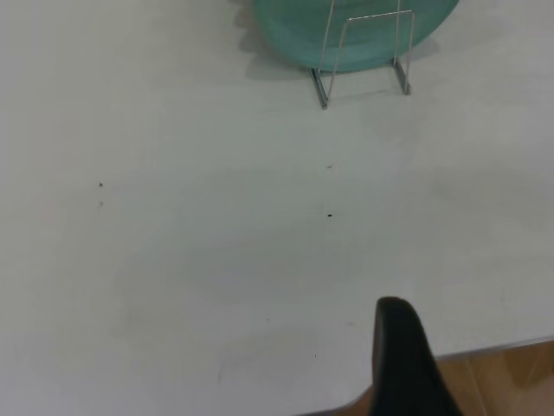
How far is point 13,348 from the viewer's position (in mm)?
429

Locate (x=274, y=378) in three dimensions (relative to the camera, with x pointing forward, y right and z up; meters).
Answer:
(0.407, -0.006, -0.125)

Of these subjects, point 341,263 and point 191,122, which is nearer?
point 341,263

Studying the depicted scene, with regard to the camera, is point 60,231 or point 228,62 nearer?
point 60,231

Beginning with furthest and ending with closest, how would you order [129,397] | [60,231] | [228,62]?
1. [228,62]
2. [60,231]
3. [129,397]

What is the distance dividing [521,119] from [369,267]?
0.212 meters

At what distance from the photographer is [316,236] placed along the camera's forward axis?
1.509 feet

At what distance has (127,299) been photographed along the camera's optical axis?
1.453 ft

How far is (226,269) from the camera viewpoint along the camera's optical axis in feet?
1.478

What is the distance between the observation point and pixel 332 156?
0.497 meters

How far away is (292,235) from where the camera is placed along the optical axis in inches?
18.18

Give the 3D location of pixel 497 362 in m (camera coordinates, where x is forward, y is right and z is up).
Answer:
(0.404, 0.162, -0.112)

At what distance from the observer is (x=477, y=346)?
1.346ft

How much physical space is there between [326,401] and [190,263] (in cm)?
15.9

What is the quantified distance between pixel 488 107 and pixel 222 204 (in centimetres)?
27.0

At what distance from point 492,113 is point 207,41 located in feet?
0.987

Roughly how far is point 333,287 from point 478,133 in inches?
8.08

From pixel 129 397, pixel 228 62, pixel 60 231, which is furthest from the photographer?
pixel 228 62

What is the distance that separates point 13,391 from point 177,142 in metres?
0.252

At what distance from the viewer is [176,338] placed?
0.426 meters

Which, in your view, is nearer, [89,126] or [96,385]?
[96,385]

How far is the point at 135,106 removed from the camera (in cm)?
53.5

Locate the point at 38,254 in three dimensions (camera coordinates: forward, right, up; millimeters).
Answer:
(466, -213, -35)
